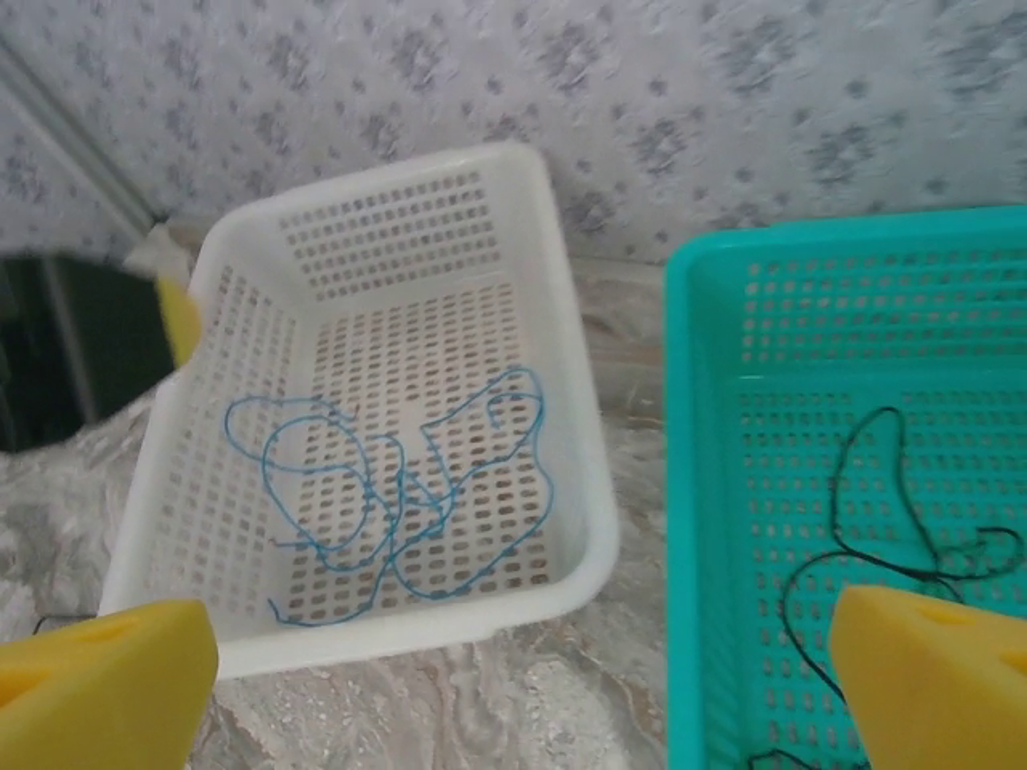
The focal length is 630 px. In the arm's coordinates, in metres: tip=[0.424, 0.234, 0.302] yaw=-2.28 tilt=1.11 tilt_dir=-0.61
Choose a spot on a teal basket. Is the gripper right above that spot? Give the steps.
Teal basket: at (807, 324)
Spot straight below the gripper: below the picture
Offset right in the picture: about 0.140 m
Offset up in the picture: about 0.240 m
Picture right, in the arm's axes = (cos(yaw), sin(yaw)) = (cos(-2.28), sin(-2.28)) = (-0.651, -0.759)
Picture up, in the arm's axes = (-sin(yaw), cos(yaw)) = (0.759, -0.651)
Move = offset right * picture right + offset up * picture up = 0.140 * (-0.651, -0.759) + 0.240 * (0.759, -0.651) = (0.091, -0.263) m
Goal = tip + move = (0.424, 0.234) + (0.091, -0.263) = (0.515, -0.029) m
Distance to move = sqrt(0.091^2 + (-0.263)^2) = 0.278 m
Lined up (within 0.02 m)? 0.278 >= 0.02, so no
